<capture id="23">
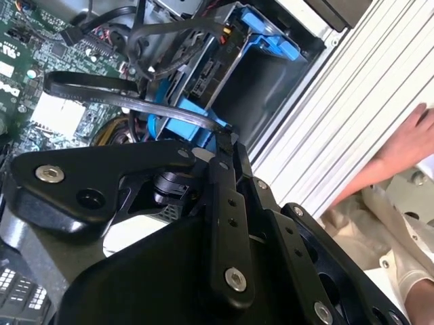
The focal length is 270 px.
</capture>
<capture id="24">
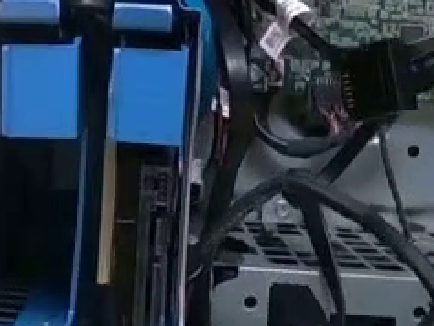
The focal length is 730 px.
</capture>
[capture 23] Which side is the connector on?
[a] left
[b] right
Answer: a
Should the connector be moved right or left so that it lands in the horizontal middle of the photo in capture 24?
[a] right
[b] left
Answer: b
